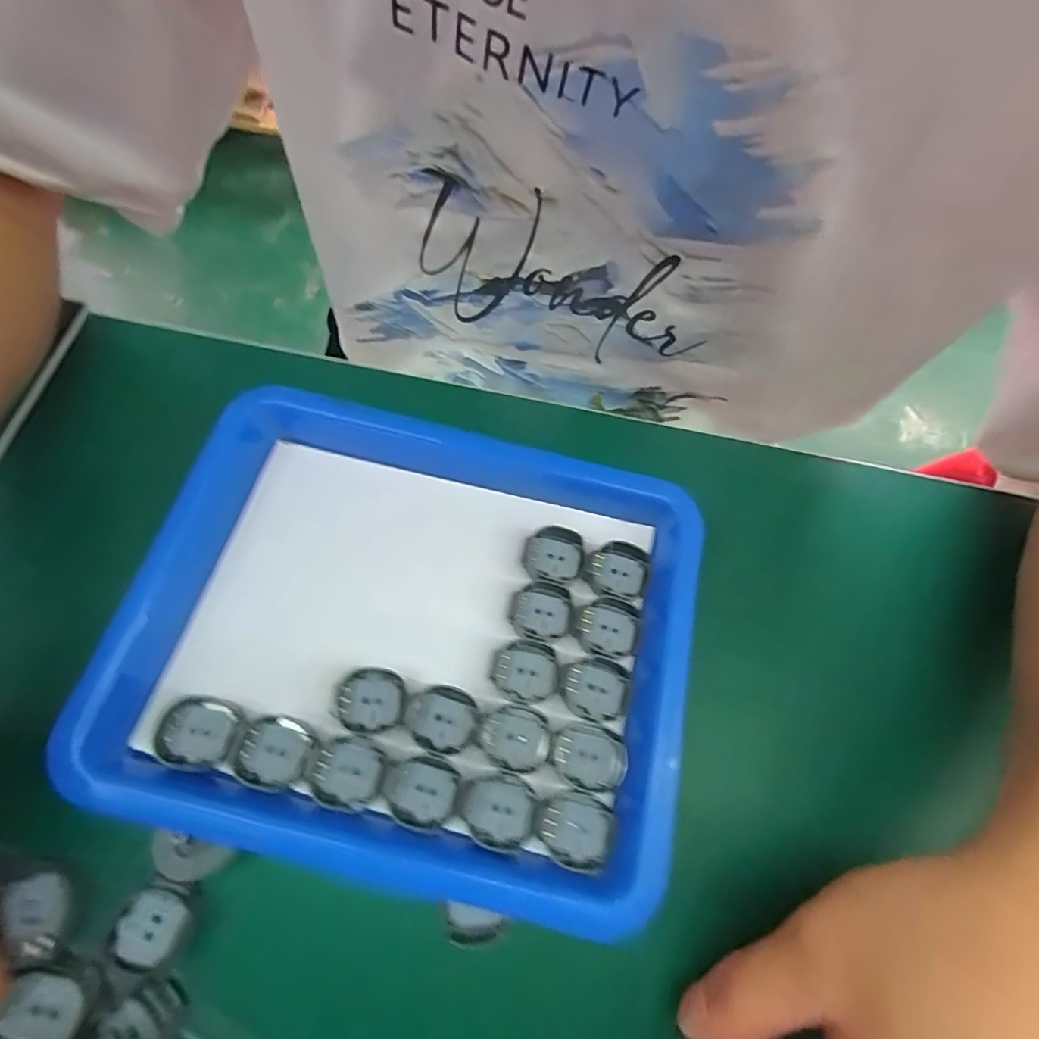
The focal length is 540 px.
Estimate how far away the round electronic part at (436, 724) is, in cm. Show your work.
Edges: (404, 719), (478, 719)
Real size ≈ 2.9 cm
Size in the image = 478 - 404 = 74 px
Distance from the camera = focal length × real size / size in the image = 540 × 2.9 / 74 = 21.2 cm
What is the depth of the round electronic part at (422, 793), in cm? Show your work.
Edges: (384, 792), (458, 792)
Real size ≈ 2.7 cm
Size in the image = 458 - 384 = 74 px
Distance from the camera = focal length × real size / size in the image = 540 × 2.7 / 74 = 19.7 cm
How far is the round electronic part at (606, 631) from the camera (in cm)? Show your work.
Edges: (574, 626), (638, 626)
Real size ≈ 2.7 cm
Size in the image = 638 - 574 = 64 px
Distance from the camera = focal length × real size / size in the image = 540 × 2.7 / 64 = 22.8 cm
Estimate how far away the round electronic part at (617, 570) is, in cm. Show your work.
Edges: (585, 569), (648, 569)
Real size ≈ 2.8 cm
Size in the image = 648 - 585 = 63 px
Distance from the camera = focal length × real size / size in the image = 540 × 2.8 / 63 = 24.0 cm
